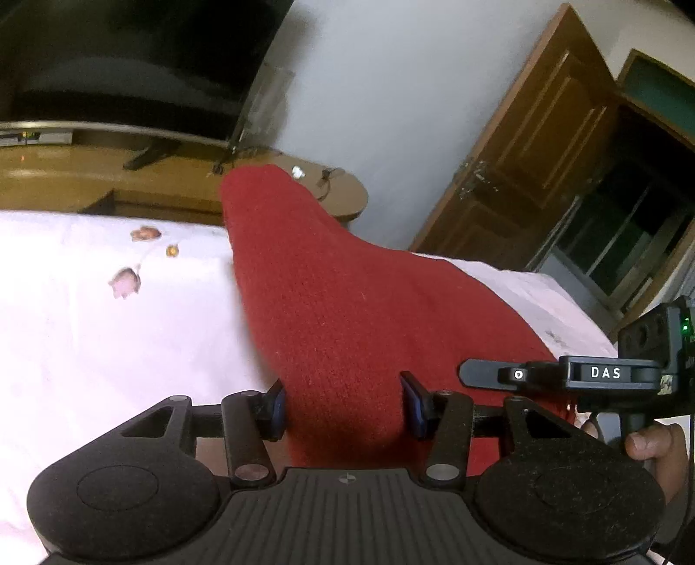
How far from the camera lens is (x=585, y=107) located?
1.13 meters

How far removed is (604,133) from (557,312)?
1509 millimetres

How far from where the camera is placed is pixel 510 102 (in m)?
1.03

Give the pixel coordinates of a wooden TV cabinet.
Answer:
(65,178)

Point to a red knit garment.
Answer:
(330, 296)

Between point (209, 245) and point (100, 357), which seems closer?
point (100, 357)

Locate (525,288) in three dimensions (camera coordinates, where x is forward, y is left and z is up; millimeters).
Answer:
(794, -484, 24)

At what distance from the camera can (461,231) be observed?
4.843ft

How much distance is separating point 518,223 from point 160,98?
68.04 inches

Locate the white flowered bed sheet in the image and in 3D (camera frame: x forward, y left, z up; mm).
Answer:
(87, 326), at (201, 204, -23)

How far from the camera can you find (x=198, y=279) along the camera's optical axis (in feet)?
0.99

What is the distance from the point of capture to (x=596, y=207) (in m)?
2.29

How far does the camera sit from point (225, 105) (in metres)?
0.62

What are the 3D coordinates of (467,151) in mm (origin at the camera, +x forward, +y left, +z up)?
(1328, -556, 664)

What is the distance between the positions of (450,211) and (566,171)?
86.6cm

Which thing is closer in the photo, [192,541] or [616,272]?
[192,541]

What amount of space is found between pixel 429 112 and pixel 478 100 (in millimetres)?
261

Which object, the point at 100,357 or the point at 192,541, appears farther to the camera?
the point at 100,357

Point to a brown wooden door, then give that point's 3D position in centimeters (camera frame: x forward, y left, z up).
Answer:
(534, 144), at (122.6, -88.2, 71.5)

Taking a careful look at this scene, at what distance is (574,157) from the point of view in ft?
4.52

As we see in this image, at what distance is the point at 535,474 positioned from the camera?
0.05m
